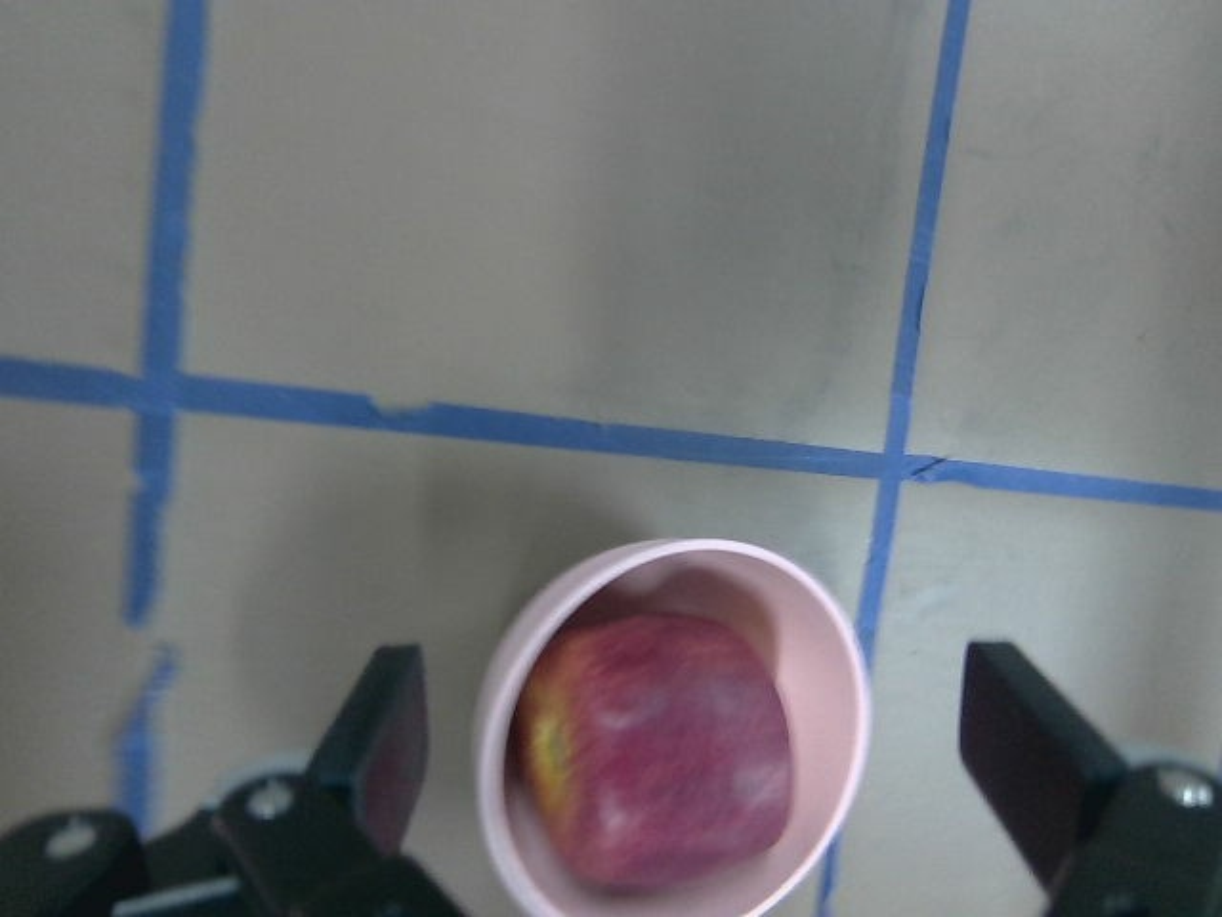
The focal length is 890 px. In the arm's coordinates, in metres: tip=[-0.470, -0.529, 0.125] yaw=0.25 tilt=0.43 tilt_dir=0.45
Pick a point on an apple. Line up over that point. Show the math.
Apple: pixel (652, 734)
Going straight down, the gripper lands at: (501, 535)
Gap right in the picture ≈ 0.021 m
Gap up in the picture ≈ -0.042 m
Picture right, in the arm's axes = (cos(yaw), sin(yaw)) = (cos(0.25), sin(0.25)) = (0.969, 0.247)
Picture up, in the arm's axes = (-sin(yaw), cos(yaw)) = (-0.247, 0.969)
Move = gap right × picture right + gap up × picture up = 0.021 × (0.969, 0.247) + (-0.042) × (-0.247, 0.969) = (0.031, -0.036) m
Target = tip + move = (-0.470, -0.529) + (0.031, -0.036) = (-0.439, -0.565) m
Length of the move = √(0.031² + (-0.036)²) = 0.048 m
Lined up before moving (within 0.02 m)? 0.048 ≥ 0.02, so no
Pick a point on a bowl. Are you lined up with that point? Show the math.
Bowl: pixel (736, 583)
Going straight down, the gripper lands at: (501, 535)
Gap right in the picture ≈ 0.066 m
Gap up in the picture ≈ -0.016 m
Picture right, in the arm's axes = (cos(yaw), sin(yaw)) = (cos(0.25), sin(0.25)) = (0.969, 0.247)
Picture up, in the arm's axes = (-sin(yaw), cos(yaw)) = (-0.247, 0.969)
Move = gap right × picture right + gap up × picture up = 0.066 × (0.969, 0.247) + (-0.016) × (-0.247, 0.969) = (0.068, 0.001) m
Target = tip + move = (-0.470, -0.529) + (0.068, 0.001) = (-0.402, -0.528) m
Length of the move = √(0.068² + 0.001²) = 0.068 m
Lined up (within 0.02 m)? 0.068 ≥ 0.02, so no
